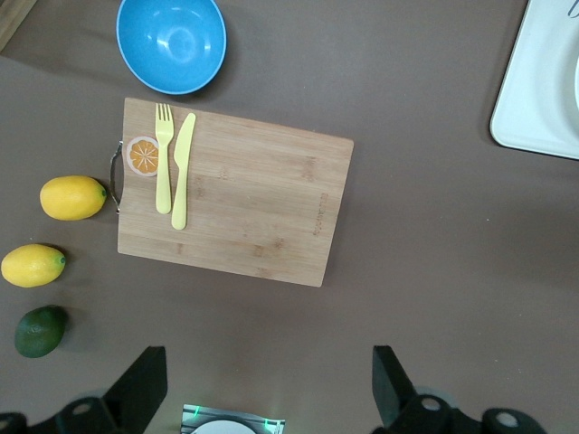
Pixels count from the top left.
[request] Give the straight-line distance between the cutting board at (266, 183) and the tool tip. Reply in plain English.
[reply] 37.5 centimetres in a straight line.
